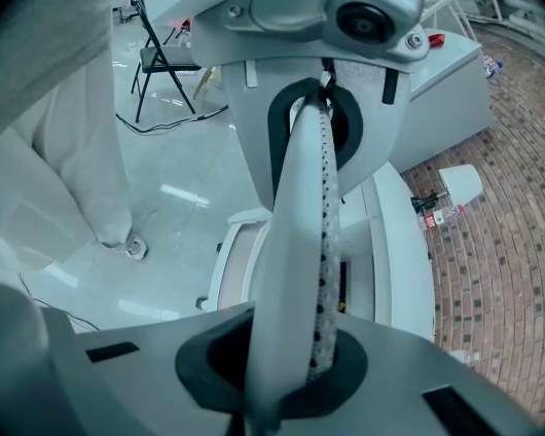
Distance from the spot at pixel x=407, y=202 to the spot at pixel x=204, y=275 in cm? Format: JSON -> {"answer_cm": 110.6}
Depth of the spot at pixel x=407, y=202 from the viewer in cm? Format: JSON -> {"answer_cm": 61.1}
How far back from the lens is the spot at pixel x=204, y=275 in cm? Format: JSON -> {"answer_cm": 76.2}
i need the depth for the spot at pixel x=378, y=283
(in cm) Format: JSON -> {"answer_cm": 37.9}
Length of the straight line joining the spot at pixel x=226, y=119 and the spot at pixel x=207, y=259 in cm? Format: JSON -> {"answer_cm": 114.8}
How much distance separates the camera from the spot at pixel x=226, y=119 in cm? Format: JSON -> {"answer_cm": 119.4}
Under 200 centimetres from the camera, the spot at pixel x=164, y=144? Format: JSON -> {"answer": true}
